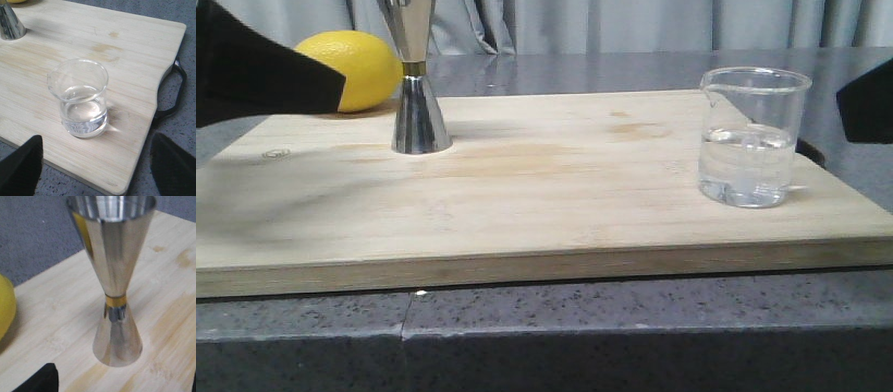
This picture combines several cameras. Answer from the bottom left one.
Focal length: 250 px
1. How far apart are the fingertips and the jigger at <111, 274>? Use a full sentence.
The gap between the jaw tips and the jigger at <111, 274> is about 61 mm.
